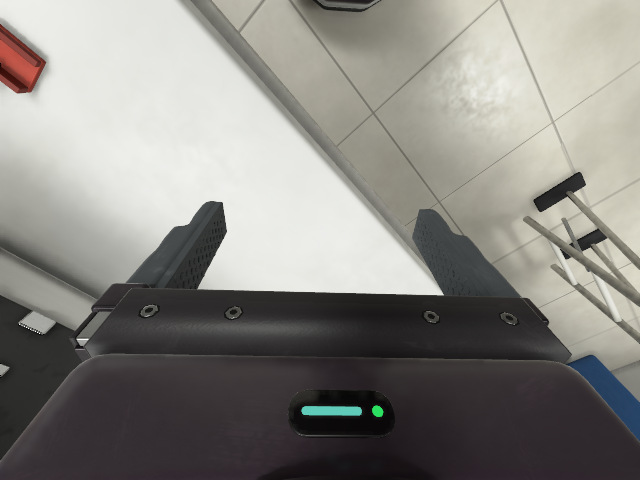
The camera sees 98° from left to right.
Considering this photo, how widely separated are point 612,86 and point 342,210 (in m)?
1.570

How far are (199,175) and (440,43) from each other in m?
1.185

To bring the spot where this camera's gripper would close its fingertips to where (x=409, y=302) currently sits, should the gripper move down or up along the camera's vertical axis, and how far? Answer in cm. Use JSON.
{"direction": "down", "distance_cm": 2.9}

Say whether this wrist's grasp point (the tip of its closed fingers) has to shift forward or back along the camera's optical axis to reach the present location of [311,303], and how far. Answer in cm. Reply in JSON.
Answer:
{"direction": "back", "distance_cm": 8.9}

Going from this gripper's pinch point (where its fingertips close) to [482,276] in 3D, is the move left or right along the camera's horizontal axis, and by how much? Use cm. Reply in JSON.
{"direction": "right", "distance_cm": 6.2}

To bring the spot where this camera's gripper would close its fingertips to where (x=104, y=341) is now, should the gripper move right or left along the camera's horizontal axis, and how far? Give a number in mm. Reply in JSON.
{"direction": "left", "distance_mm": 48}

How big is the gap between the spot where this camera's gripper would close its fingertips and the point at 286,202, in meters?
0.348

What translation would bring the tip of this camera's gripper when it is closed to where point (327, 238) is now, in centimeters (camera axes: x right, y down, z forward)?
(1.4, 0.9, 38.0)

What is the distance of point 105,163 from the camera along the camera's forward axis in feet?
1.508

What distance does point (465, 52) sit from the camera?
1156 mm

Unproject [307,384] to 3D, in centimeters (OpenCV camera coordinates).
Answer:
(-0.2, 2.8, 5.5)

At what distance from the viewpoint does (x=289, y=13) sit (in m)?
1.080

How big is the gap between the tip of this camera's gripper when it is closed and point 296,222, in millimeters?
364

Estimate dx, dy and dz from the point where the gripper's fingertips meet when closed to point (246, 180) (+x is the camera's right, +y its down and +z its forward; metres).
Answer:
(-0.127, -0.091, 0.315)

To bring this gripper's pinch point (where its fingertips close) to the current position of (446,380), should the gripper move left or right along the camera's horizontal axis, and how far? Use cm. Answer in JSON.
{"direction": "right", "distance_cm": 2.5}

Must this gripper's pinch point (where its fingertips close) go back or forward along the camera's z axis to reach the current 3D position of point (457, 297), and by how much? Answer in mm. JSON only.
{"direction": "back", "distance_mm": 85}

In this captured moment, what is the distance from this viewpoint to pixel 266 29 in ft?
3.625

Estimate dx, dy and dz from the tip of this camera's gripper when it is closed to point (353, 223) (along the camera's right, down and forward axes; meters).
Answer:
(0.062, -0.020, 0.363)

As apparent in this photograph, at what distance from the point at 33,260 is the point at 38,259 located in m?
0.011

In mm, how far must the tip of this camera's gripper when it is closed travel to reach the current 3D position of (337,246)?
393
